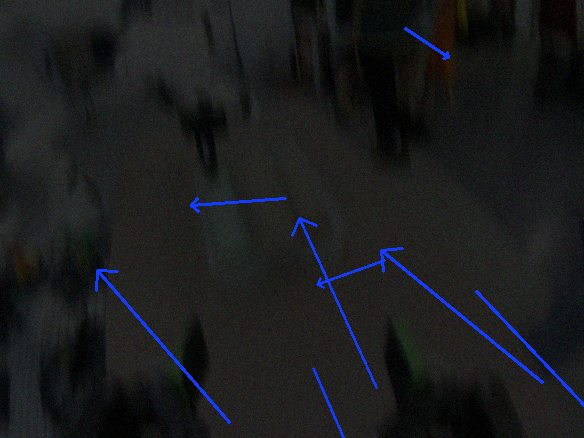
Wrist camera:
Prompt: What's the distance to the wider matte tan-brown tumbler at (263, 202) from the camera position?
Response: 48.3 cm.

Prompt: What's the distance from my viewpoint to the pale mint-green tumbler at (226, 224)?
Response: 50.9 cm.

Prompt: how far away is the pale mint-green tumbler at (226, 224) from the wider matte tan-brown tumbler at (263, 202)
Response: 7.3 cm.

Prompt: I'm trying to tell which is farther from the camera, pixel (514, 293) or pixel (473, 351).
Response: Pixel (514, 293).

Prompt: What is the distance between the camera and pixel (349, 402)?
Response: 37.3 cm.

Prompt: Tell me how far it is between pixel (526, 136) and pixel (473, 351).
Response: 275.9 cm.

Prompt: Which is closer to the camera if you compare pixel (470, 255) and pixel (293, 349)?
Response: Pixel (293, 349).

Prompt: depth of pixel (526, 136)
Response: 226.7 cm.

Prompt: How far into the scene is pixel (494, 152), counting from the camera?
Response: 212.3 cm.

